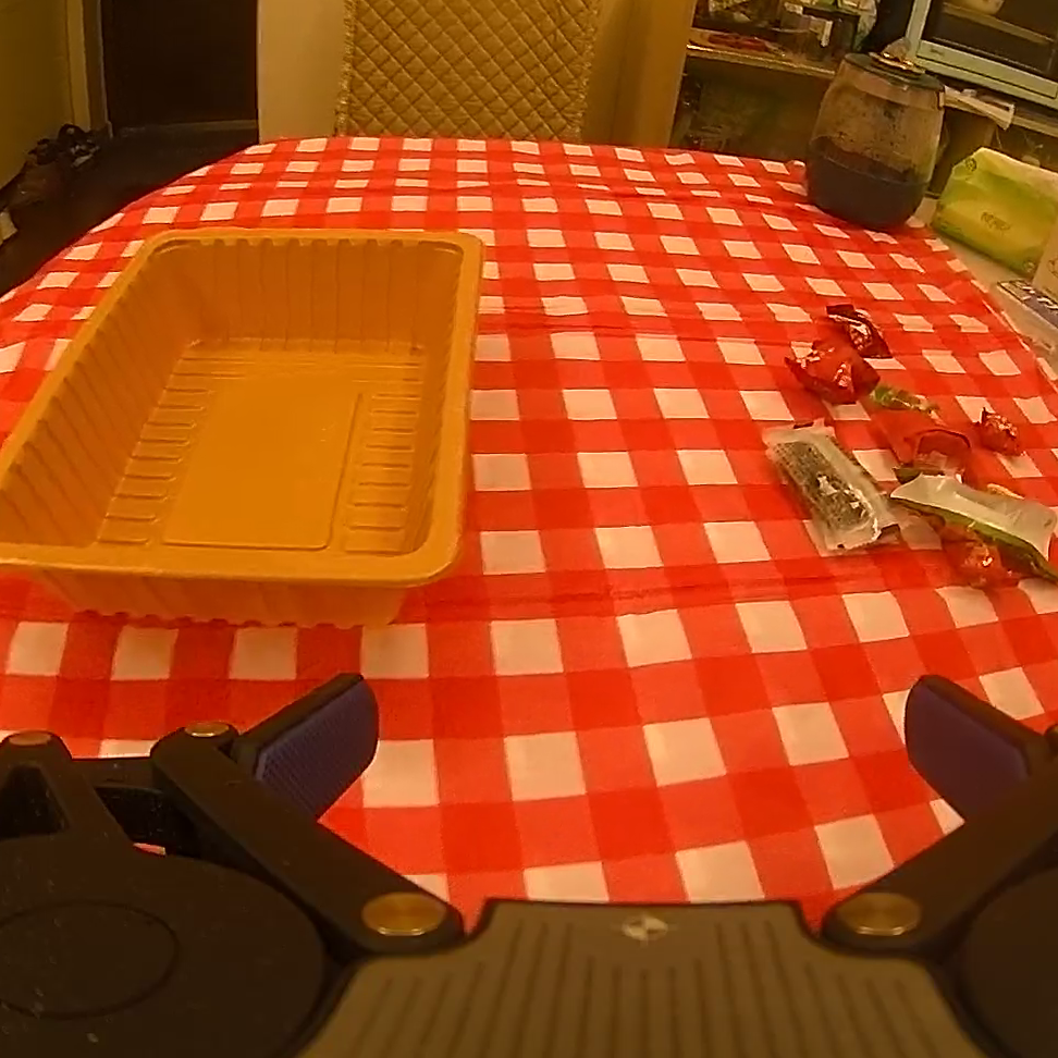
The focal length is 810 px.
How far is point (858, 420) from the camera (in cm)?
50.2
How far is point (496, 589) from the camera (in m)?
0.354
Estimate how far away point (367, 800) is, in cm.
26.9
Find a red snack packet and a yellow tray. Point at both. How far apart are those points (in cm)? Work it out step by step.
Red snack packet: pixel (841, 314), depth ≈ 57.4 cm
Yellow tray: pixel (243, 441), depth ≈ 39.5 cm
Difference in the image plane ≈ 37.2 cm
Depth difference = 57.4 - 39.5 = 17.9 cm
Distance = √(difference in the image plane² + depth difference²) = √(37.2² + 17.9²) = 41.3 cm
